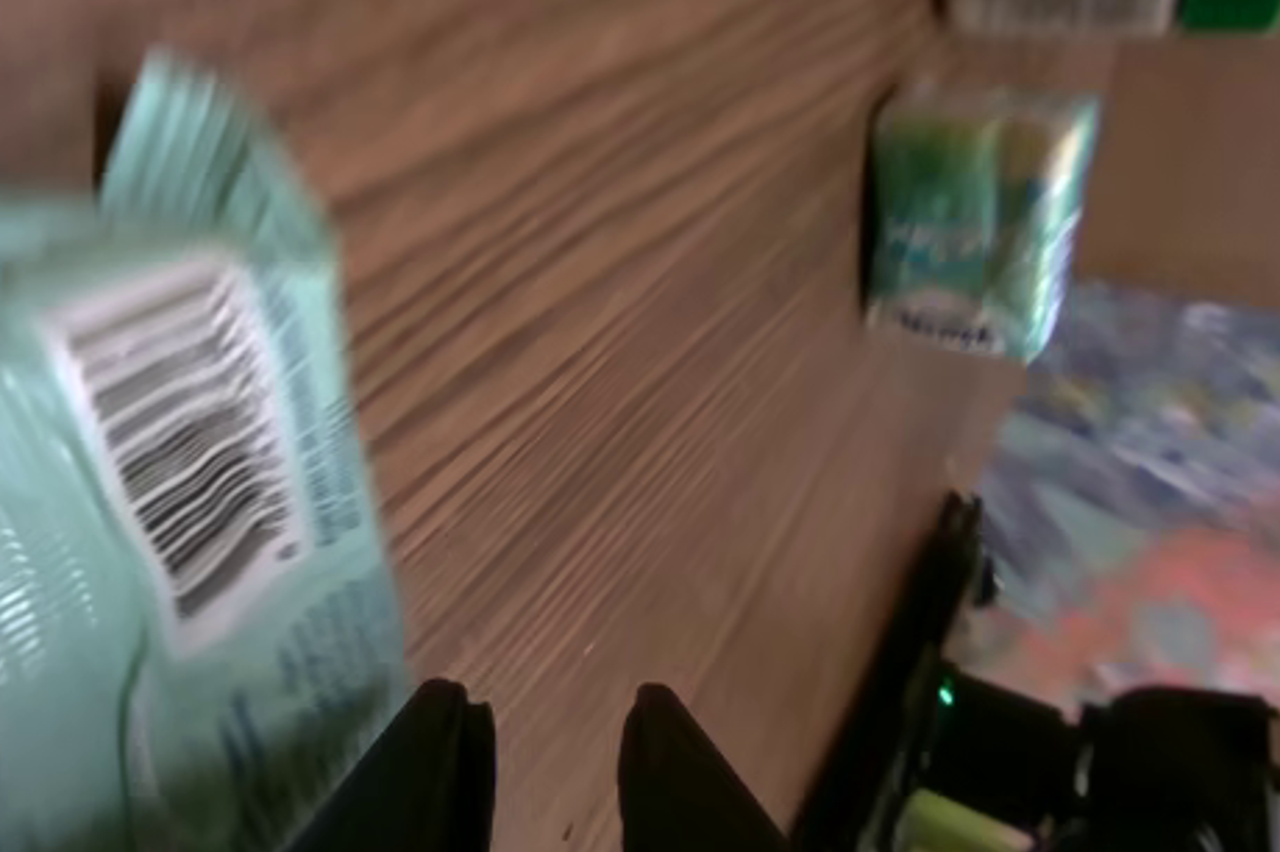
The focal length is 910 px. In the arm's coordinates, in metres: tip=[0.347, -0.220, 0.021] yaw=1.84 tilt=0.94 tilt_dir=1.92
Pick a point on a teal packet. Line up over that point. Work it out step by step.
Teal packet: pixel (978, 154)
Spot straight below the gripper: (312, 613)
Offset right in the image ≈ 0.203 m
Offset up in the image ≈ 0.040 m
Image right, in the arm's axes = (cos(yaw), sin(yaw)) = (cos(1.84), sin(1.84)) = (-0.266, 0.964)
Image up, in the arm's axes = (-sin(yaw), cos(yaw)) = (-0.964, -0.266)
Move = offset right × image right + offset up × image up = 0.203 × (-0.266, 0.964) + 0.040 × (-0.964, -0.266) = (-0.093, 0.185) m
New position = tip + move = (0.347, -0.220) + (-0.093, 0.185) = (0.254, -0.035) m
Distance to move = √((-0.093)² + 0.185²) = 0.207 m
Already lined up (within 0.02 m)? 0.207 ≥ 0.02, so no
